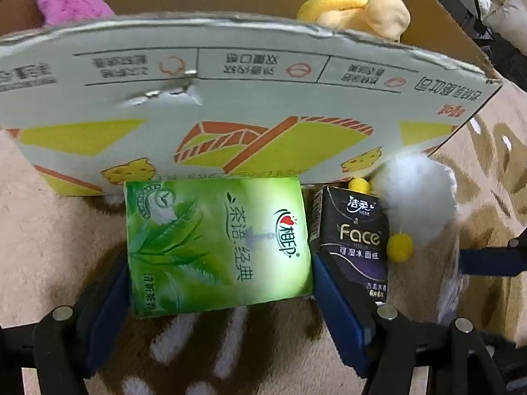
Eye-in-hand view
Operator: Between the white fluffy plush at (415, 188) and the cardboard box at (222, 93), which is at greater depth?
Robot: The farther one is the white fluffy plush.
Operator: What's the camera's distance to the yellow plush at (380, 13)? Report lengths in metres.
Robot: Its depth is about 0.124 metres.
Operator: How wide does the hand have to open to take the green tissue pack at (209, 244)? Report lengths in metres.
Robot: Best guess: 0.049 metres.
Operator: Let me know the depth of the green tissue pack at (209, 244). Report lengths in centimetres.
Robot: 10.3 centimetres.
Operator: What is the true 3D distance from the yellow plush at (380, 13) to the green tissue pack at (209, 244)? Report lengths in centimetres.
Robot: I get 15.1 centimetres.
